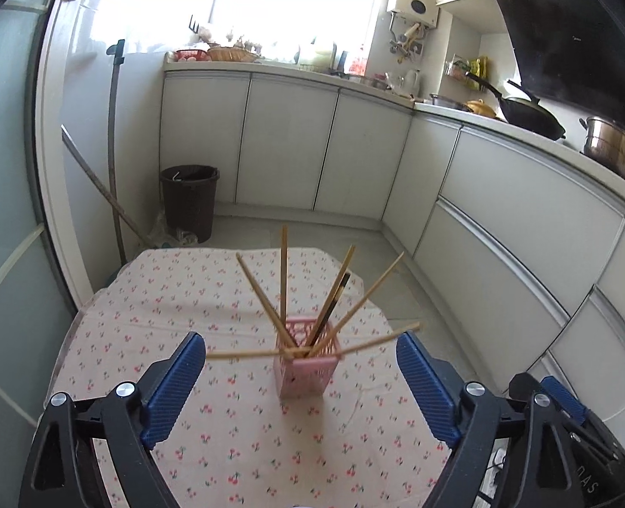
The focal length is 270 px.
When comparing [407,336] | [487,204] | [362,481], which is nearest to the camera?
[407,336]

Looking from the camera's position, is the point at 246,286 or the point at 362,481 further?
the point at 246,286

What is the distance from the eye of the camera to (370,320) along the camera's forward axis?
0.527 metres

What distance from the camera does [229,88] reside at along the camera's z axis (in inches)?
37.89

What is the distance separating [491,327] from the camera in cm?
69.4

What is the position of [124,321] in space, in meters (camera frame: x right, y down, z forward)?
(-0.336, 0.119, 0.378)

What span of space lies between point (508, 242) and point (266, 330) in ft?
2.424

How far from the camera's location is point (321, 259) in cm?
67.0

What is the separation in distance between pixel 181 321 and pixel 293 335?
8.40 inches

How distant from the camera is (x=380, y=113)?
1.143 m

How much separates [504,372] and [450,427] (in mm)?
826

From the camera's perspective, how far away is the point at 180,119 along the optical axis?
98.7 cm

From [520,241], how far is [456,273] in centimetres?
31.2

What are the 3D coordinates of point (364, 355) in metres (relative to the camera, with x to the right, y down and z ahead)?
(0.094, 0.179, 0.444)

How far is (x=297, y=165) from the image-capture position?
4.049 ft

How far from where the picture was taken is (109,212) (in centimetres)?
65.8

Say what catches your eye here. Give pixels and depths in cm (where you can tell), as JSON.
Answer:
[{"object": "long-handled mop", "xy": [113, 156]}, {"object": "pink perforated holder", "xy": [306, 363], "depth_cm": 29.7}, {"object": "cherry-print tablecloth", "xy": [199, 311], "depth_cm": 44.4}, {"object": "dark waste bin", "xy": [191, 201], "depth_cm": 94.9}]

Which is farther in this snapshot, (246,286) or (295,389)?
(246,286)
